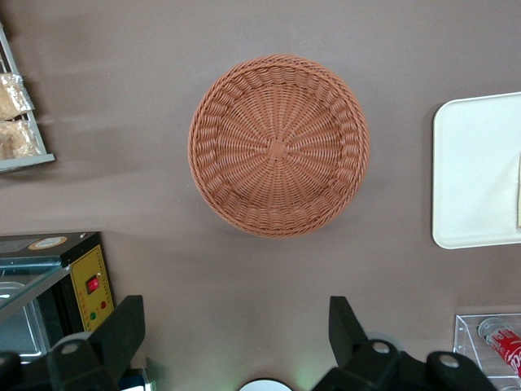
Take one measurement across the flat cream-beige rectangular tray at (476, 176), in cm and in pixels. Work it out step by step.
Actual size ~ 26.7 cm
Edge pixels: (476, 98), (476, 246)
Apparent size = 246 - 98 = 148 px
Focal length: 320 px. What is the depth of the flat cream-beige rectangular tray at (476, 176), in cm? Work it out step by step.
Depth = focal length * actual size / apparent size = 320 * 26.7 / 148 = 57.7 cm
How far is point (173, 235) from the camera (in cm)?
61.9
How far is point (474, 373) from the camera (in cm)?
9.1
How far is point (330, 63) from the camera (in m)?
0.524
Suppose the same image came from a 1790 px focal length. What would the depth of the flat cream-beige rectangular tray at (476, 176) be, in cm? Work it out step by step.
Depth = focal length * actual size / apparent size = 1790 * 26.7 / 148 = 322.9 cm
